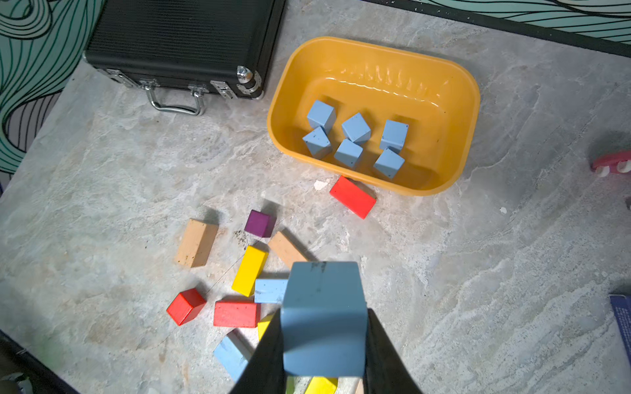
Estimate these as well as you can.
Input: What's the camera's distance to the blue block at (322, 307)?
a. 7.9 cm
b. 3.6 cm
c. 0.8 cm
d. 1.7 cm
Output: a
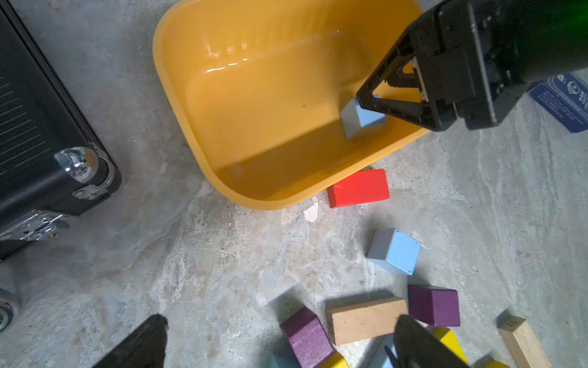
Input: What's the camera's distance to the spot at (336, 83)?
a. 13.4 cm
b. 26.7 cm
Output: b
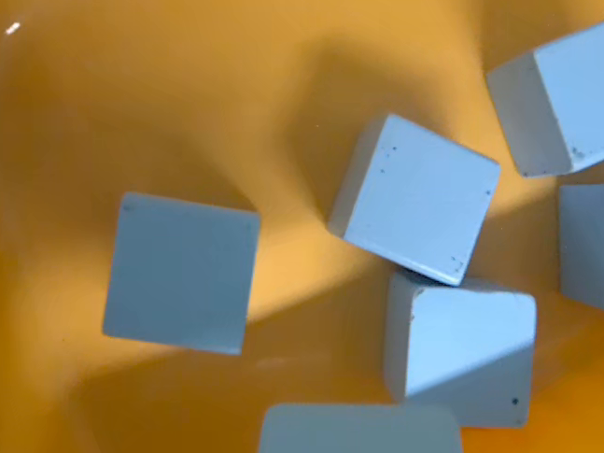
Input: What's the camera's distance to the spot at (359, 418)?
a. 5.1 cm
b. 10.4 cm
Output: b
